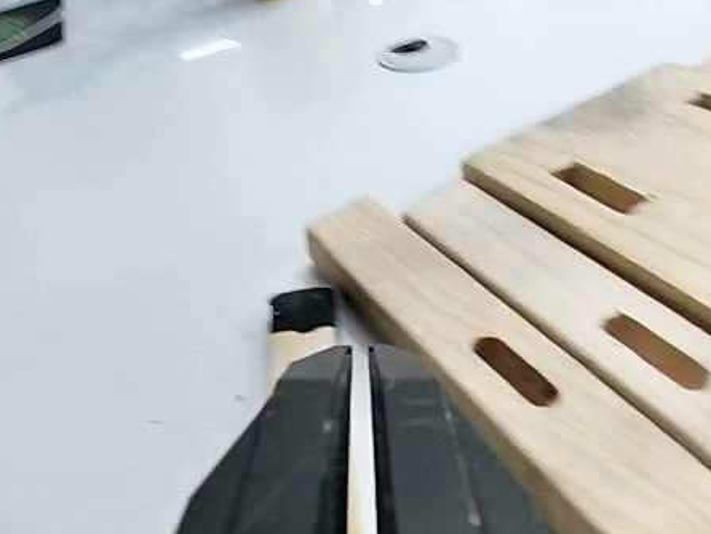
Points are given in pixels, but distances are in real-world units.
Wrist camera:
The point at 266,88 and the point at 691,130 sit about 274 millimeters from each other.
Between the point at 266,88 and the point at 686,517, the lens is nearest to the point at 686,517.
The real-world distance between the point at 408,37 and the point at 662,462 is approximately 378 millimeters.
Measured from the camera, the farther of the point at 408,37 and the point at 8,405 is the point at 408,37.
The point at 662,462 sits 112 millimeters from the camera.
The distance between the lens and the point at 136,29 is 551 millimeters.
